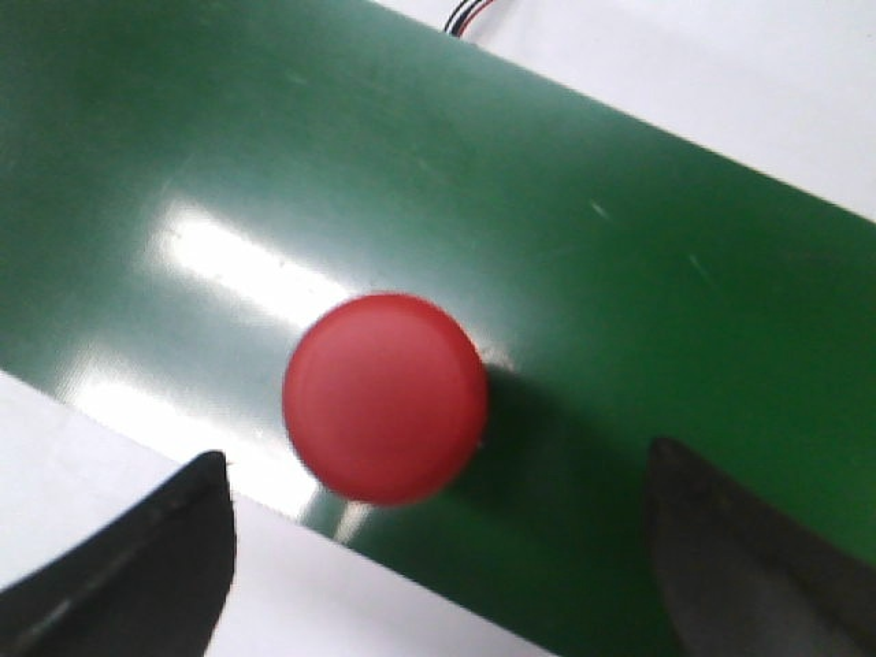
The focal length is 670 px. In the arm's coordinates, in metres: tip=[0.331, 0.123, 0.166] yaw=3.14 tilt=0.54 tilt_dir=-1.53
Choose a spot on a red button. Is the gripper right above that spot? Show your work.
Red button: at (385, 386)
Where the gripper would land: (450, 497)
Error right in the picture ~ -0.009 m
Error up in the picture ~ 0.018 m
Picture right, in the arm's axes = (cos(yaw), sin(yaw)) = (cos(3.14), sin(3.14)) = (-1.000, 0.002)
Picture up, in the arm's axes = (-sin(yaw), cos(yaw)) = (-0.002, -1.000)
Move = error right * picture right + error up * picture up = -0.009 * (-1.000, 0.002) + 0.018 * (-0.002, -1.000) = (0.009, -0.018) m
New position = tip + move = (0.331, 0.123) + (0.009, -0.018) = (0.340, 0.105) m
Distance to move = sqrt(0.009**2 + (-0.018)**2) = 0.02012 m
Lined up (within 0.02 m)? 0.02012 >= 0.02, so no
